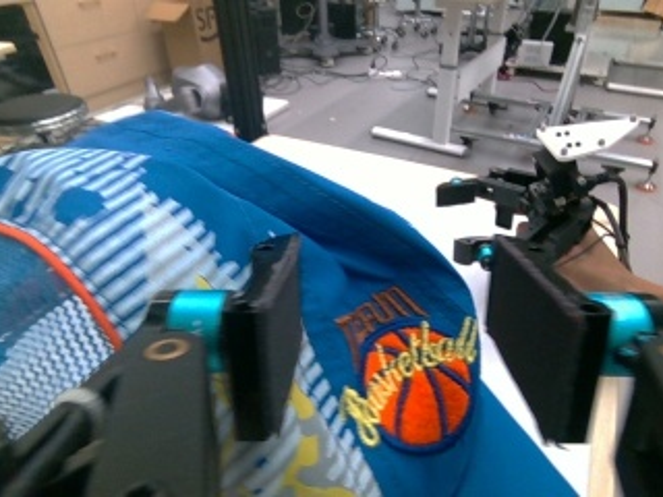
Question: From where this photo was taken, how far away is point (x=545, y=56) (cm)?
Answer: 288.3 cm, roughly.

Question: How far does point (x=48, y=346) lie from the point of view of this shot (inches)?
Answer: I'd estimate 4.7 in.

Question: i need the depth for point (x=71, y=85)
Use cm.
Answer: I'd estimate 250.5 cm.

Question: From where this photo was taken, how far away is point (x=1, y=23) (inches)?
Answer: Depth: 86.0 in.

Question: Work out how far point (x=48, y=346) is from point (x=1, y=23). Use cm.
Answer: Approximately 276.4 cm.

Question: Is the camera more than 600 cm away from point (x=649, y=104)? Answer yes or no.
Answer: no

